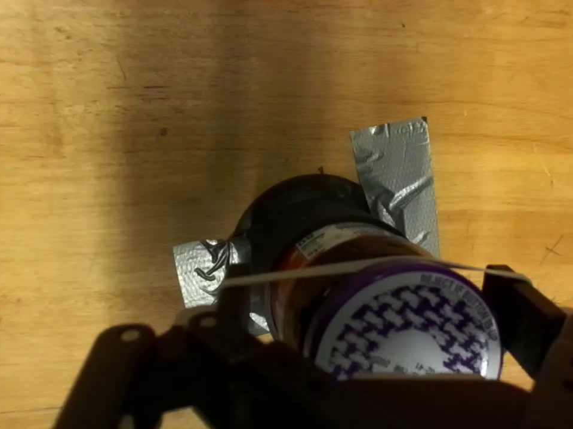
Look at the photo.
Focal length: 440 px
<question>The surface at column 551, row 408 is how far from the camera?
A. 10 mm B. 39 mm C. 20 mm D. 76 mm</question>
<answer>D. 76 mm</answer>
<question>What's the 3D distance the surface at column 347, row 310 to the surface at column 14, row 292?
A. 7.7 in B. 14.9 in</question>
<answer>A. 7.7 in</answer>
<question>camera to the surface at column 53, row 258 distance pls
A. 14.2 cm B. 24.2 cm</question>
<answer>B. 24.2 cm</answer>
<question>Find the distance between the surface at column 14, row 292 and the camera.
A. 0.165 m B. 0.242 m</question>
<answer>B. 0.242 m</answer>
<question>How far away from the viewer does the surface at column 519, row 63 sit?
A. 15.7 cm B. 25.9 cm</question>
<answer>B. 25.9 cm</answer>
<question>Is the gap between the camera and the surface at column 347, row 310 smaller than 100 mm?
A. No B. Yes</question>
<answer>A. No</answer>
